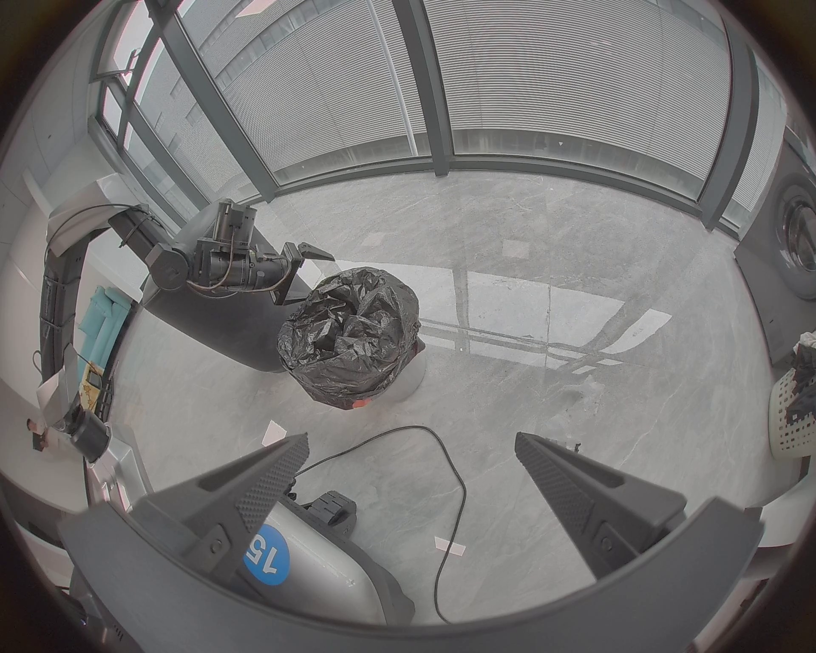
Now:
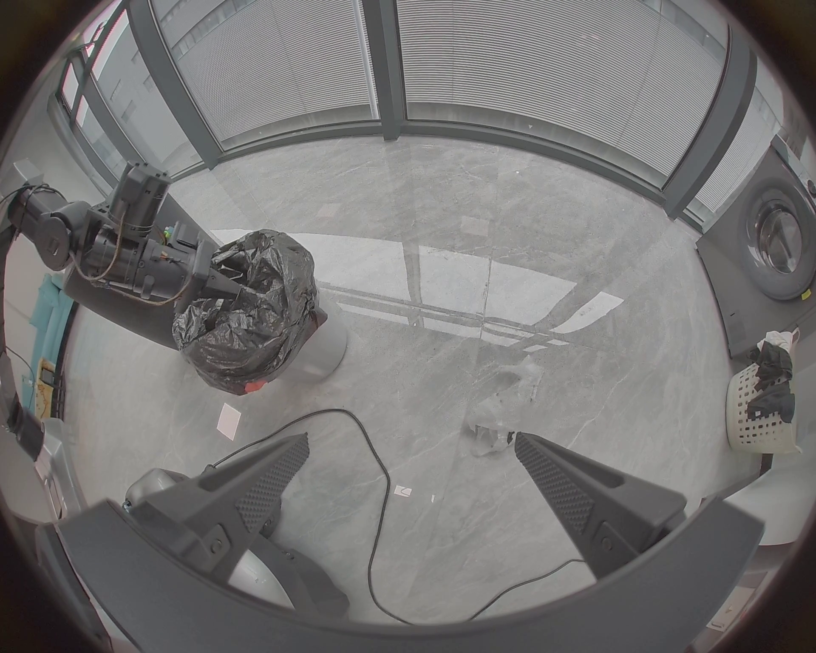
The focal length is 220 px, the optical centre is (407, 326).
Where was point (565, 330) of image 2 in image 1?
[618, 350]
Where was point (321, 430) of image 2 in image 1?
[401, 445]
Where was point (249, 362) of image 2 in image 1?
[365, 383]
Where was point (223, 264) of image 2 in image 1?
[329, 295]
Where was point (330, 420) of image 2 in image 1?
[410, 436]
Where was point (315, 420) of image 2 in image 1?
[395, 436]
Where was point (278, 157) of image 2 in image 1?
[336, 193]
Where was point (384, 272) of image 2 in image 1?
[454, 302]
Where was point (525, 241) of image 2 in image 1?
[578, 268]
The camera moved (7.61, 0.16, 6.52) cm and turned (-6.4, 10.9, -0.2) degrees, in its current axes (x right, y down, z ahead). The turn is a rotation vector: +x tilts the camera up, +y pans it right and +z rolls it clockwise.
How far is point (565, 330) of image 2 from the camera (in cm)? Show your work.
Same point in image 1: (618, 350)
Lens distortion: too large to triangulate
Depth by eye ≈ 45.3 cm
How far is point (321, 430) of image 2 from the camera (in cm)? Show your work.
Same point in image 1: (401, 445)
Lens distortion: too large to triangulate
Depth by eye ≈ 41.9 cm
